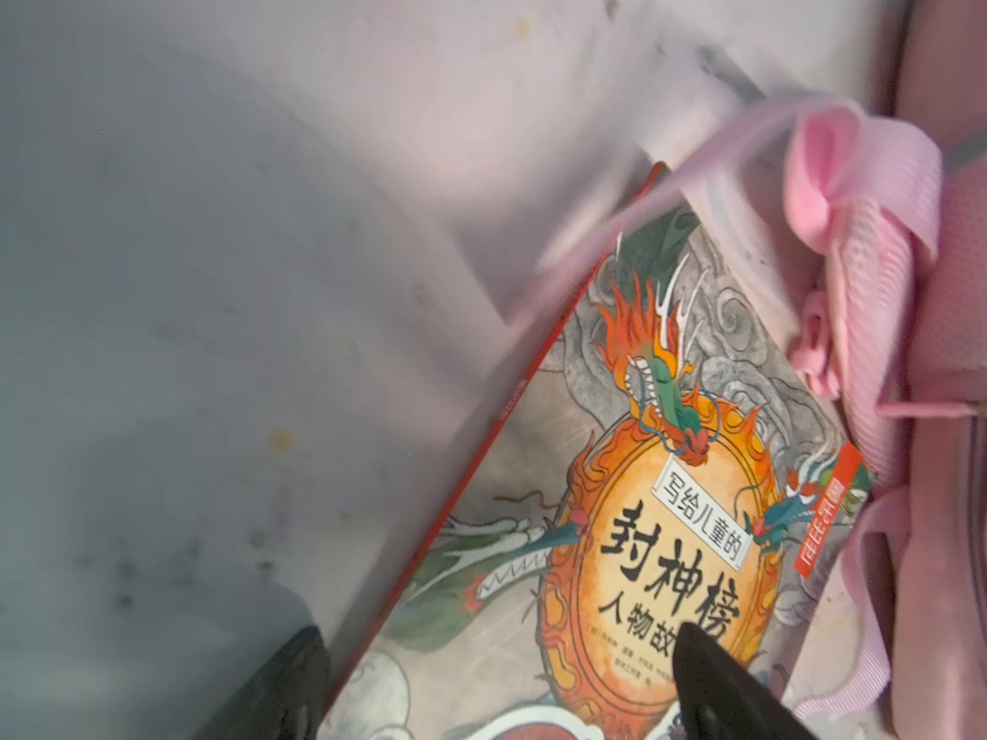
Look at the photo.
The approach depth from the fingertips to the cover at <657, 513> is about 0.039 m.
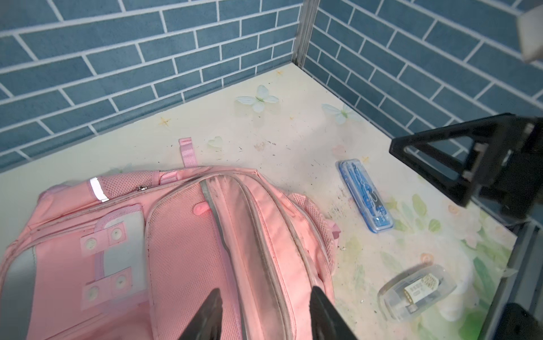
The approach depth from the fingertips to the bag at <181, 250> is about 0.120 m.
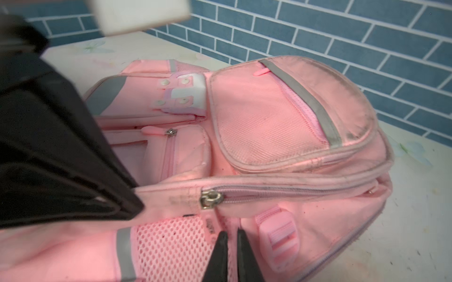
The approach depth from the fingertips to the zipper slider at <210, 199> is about 0.012 m.
